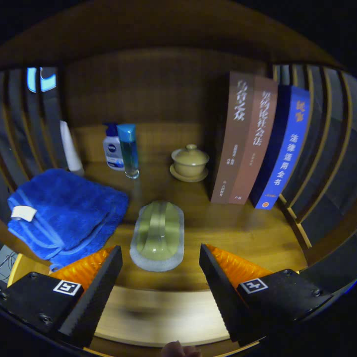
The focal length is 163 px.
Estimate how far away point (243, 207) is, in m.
0.28
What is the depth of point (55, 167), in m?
0.34
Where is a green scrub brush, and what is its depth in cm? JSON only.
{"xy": [157, 237], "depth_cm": 18.3}
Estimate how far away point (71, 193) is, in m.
0.23
